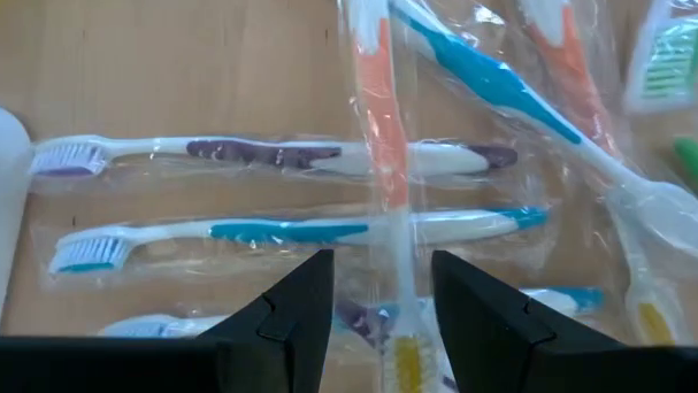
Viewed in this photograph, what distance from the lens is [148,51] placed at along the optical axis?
0.15 m

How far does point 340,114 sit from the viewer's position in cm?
14.0

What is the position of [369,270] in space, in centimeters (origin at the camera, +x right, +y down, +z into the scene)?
(0.7, 2.6, 13.2)

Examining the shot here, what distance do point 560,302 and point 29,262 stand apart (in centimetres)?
20.8

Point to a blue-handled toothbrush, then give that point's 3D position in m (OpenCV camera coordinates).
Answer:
(288, 231), at (-0.022, 0.013, 0.134)

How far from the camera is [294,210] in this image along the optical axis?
13.9 centimetres

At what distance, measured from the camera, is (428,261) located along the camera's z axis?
0.13 metres

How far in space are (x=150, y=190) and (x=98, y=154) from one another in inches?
0.99

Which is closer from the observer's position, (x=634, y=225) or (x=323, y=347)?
(x=323, y=347)

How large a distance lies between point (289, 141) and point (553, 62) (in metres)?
0.10

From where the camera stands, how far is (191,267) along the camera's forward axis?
142 mm

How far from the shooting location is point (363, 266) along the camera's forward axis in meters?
0.13

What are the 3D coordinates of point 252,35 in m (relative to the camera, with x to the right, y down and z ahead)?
(-0.038, -0.063, 0.146)

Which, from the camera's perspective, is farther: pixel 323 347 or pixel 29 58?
pixel 29 58

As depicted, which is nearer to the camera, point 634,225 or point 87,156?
point 634,225

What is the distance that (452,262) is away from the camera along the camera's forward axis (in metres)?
0.10

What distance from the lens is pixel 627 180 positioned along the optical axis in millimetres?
110

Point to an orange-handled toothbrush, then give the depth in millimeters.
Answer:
(381, 141), 134 millimeters

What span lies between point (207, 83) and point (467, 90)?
0.327ft
